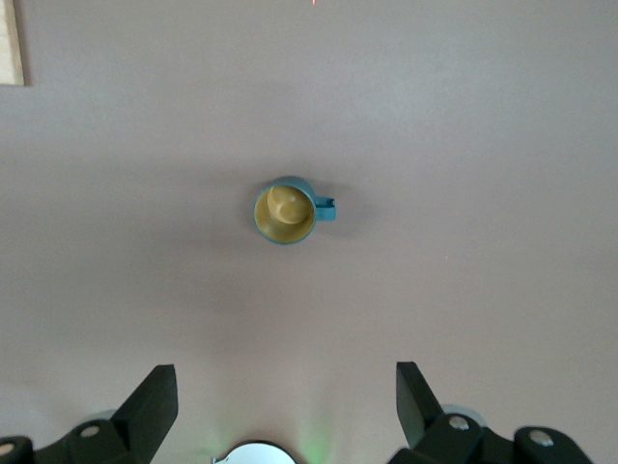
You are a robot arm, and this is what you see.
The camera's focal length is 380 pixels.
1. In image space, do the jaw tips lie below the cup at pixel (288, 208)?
Yes.
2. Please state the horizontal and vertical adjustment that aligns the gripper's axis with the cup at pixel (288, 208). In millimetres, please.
The alignment correction needed for the cup at pixel (288, 208) in the gripper's own frame is 20mm left and 51mm up.
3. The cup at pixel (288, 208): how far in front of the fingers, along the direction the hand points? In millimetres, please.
For the fingertips to be even with the cup at pixel (288, 208), the arm must advance 403mm.
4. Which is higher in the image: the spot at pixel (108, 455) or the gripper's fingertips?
The gripper's fingertips are higher in the image.
